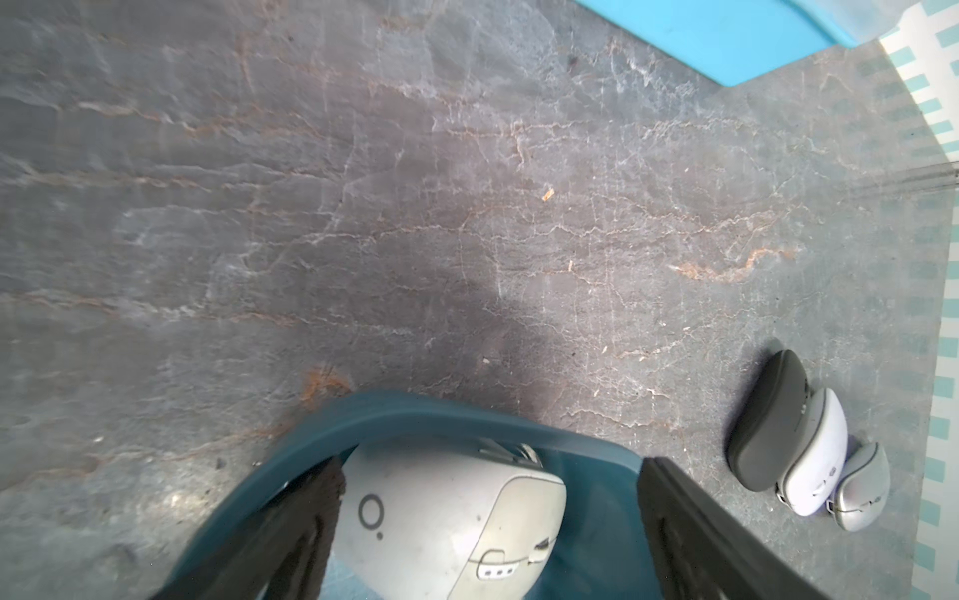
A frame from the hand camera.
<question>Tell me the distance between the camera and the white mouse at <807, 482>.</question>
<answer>About 28.0 cm</answer>
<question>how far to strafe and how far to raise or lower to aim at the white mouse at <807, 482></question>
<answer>27.0 cm to the right and 17.2 cm down</answer>
